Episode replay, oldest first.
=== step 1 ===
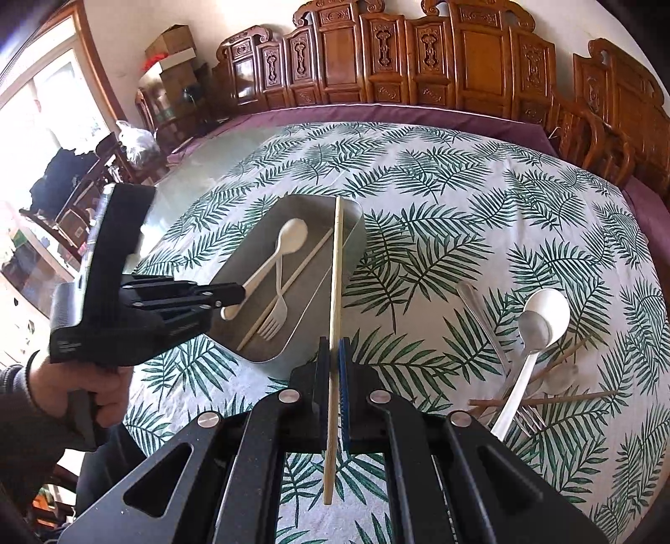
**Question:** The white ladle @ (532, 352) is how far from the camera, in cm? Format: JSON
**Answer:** {"result_cm": 18.0}

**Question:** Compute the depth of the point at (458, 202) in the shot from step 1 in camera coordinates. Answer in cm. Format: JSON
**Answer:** {"result_cm": 33.5}

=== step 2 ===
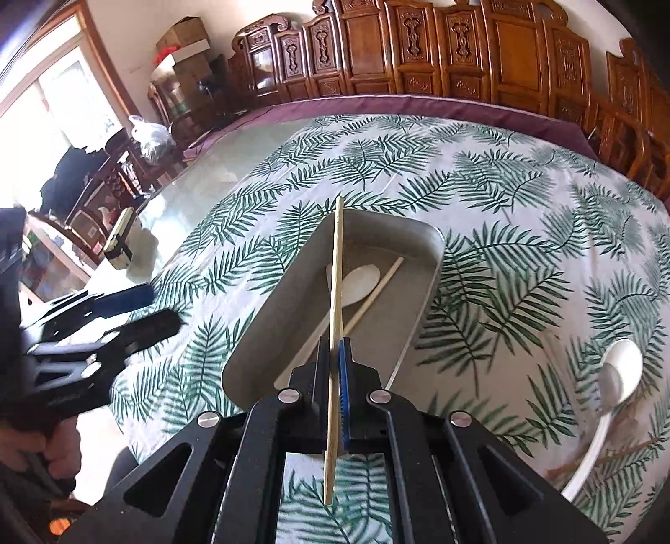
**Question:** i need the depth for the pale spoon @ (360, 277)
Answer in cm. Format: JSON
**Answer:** {"result_cm": 25.7}

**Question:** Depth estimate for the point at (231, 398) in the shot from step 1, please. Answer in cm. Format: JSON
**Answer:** {"result_cm": 23.1}

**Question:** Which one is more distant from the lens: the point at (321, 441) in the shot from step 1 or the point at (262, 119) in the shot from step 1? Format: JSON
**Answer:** {"result": "point at (262, 119) in the shot from step 1"}

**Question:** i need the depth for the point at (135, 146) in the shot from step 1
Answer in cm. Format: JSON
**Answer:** {"result_cm": 123.2}

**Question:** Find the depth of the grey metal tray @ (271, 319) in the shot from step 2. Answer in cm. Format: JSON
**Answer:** {"result_cm": 22.1}

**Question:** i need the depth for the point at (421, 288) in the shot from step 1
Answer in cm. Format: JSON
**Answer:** {"result_cm": 26.5}

